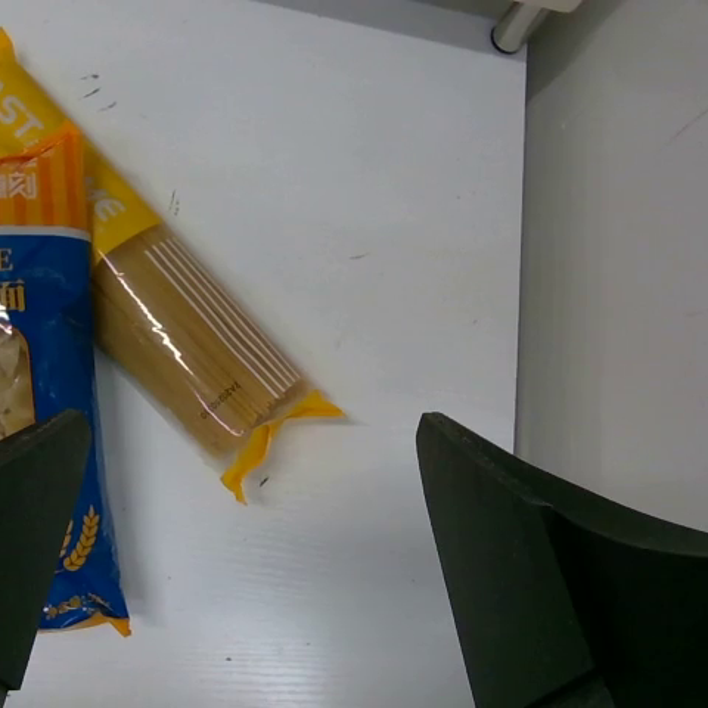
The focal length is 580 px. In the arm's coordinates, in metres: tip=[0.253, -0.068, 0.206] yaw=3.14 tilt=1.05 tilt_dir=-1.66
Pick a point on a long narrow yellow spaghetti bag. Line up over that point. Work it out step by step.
Long narrow yellow spaghetti bag: pixel (168, 323)
Going straight down, the gripper lands at: (217, 439)
Error right in the picture ≈ -0.027 m
Error up in the picture ≈ 0.061 m
Picture right, in the arm's axes = (cos(yaw), sin(yaw)) = (cos(3.14), sin(3.14)) = (-1.000, 0.002)
Picture up, in the arm's axes = (-sin(yaw), cos(yaw)) = (-0.002, -1.000)
Move = error right × picture right + error up × picture up = -0.027 × (-1.000, 0.002) + 0.061 × (-0.002, -1.000) = (0.027, -0.061) m
New position = tip + move = (0.253, -0.068) + (0.027, -0.061) = (0.280, -0.129) m
Distance to move = √(0.027² + (-0.061)²) = 0.067 m
Lined up already (within 0.02 m)? 0.067 ≥ 0.02, so no
